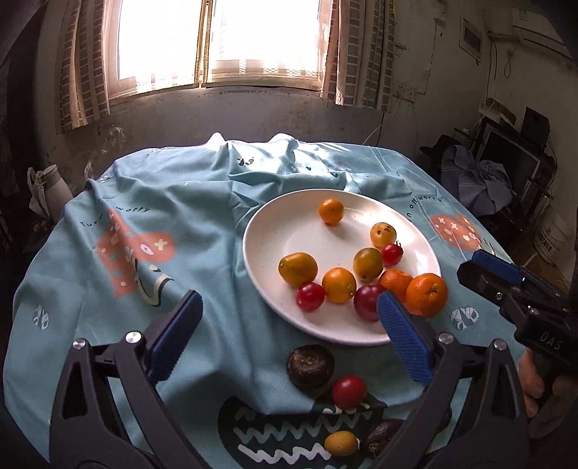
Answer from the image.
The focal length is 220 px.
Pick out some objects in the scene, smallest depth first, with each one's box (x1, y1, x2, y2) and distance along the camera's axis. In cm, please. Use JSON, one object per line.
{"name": "red cherry tomato", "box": [332, 376, 367, 409], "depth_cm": 13.9}
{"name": "dark brown round fruit", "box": [286, 345, 335, 390], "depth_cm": 15.9}
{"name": "red cherry tomato", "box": [353, 284, 385, 322], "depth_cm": 20.0}
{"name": "red cherry tomato", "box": [296, 282, 325, 312], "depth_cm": 20.6}
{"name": "red cherry tomato", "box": [381, 243, 404, 268], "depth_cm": 25.5}
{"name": "grey-blue cloth", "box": [4, 134, 523, 469], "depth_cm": 27.2}
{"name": "white plate", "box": [243, 189, 440, 346], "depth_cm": 31.6}

